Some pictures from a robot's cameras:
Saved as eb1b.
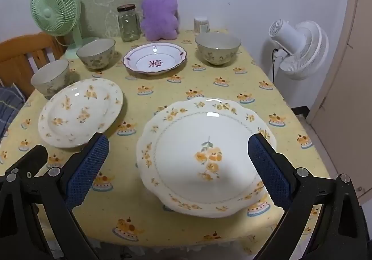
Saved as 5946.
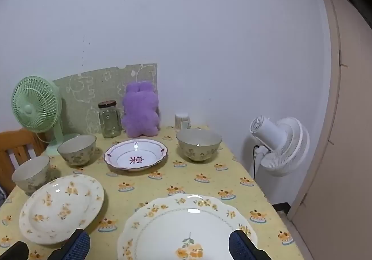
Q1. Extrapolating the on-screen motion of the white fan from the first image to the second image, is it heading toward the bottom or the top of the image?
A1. The bottom.

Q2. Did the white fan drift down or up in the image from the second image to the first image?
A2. Up.

